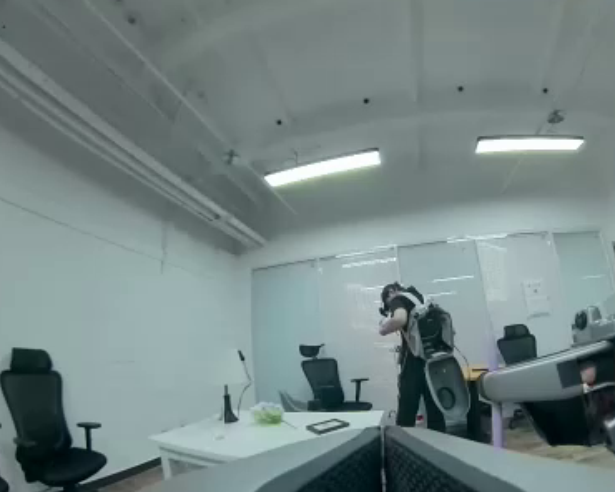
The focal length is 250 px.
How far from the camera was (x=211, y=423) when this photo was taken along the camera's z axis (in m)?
1.07

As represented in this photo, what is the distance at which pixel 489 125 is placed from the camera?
260.0 centimetres

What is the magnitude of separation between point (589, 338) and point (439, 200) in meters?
3.60

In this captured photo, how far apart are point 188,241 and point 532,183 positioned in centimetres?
486.9

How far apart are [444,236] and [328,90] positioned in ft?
7.52

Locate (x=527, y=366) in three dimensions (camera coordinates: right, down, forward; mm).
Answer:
(159, 83, 123)

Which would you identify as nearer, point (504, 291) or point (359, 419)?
point (359, 419)

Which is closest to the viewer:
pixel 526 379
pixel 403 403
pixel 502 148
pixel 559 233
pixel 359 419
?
pixel 526 379

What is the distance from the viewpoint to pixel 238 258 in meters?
4.27

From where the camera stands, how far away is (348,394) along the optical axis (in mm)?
2762

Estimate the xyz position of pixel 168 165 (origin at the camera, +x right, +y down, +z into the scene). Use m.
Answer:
(-1.691, -1.008, 3.074)

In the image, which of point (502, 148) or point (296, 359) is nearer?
point (502, 148)

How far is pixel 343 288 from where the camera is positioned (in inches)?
131.58

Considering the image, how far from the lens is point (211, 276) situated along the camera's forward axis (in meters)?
3.62

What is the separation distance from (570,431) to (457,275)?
3.15 meters

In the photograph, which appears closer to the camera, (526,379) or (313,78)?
(526,379)

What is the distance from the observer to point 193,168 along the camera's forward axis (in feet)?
11.24

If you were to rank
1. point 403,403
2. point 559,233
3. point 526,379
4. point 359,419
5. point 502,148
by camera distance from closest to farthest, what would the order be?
point 526,379 < point 359,419 < point 403,403 < point 502,148 < point 559,233

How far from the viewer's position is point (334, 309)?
327.1cm

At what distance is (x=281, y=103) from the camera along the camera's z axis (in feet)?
9.64

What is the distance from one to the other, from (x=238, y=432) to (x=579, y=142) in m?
3.60

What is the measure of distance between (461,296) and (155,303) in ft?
11.72

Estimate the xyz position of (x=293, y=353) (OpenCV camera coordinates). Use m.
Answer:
(-0.240, 1.447, 3.279)
